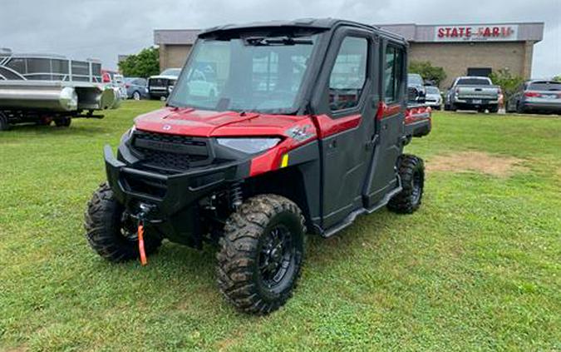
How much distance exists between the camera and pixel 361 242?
489 centimetres

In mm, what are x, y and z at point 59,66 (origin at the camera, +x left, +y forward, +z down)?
(5253, 12039, -2607)

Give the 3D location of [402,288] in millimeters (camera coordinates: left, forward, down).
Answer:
(-938, 3891, 862)

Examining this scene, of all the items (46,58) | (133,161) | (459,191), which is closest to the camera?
(133,161)

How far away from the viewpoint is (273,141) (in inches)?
134

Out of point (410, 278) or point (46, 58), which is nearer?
point (410, 278)

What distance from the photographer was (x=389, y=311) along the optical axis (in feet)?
11.5

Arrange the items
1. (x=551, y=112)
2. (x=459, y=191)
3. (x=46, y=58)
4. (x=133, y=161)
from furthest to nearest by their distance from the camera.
(x=551, y=112) → (x=46, y=58) → (x=459, y=191) → (x=133, y=161)

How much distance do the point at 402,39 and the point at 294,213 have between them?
8.67ft

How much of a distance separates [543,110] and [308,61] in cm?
1971

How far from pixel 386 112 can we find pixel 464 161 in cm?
553

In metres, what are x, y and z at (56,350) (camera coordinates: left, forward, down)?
(1.33, 3.01, 1.04)

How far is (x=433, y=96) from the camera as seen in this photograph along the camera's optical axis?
23156mm

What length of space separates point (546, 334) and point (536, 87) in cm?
1967

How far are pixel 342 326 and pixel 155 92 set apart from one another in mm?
24251

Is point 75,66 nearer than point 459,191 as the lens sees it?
No

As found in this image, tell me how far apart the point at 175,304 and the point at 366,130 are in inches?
84.5

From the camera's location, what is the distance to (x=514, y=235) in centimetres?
520

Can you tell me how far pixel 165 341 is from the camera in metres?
3.12

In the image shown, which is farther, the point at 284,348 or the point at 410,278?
the point at 410,278

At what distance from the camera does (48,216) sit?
553cm

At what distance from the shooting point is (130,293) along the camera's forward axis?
3.73m

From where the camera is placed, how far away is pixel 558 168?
30.0 ft
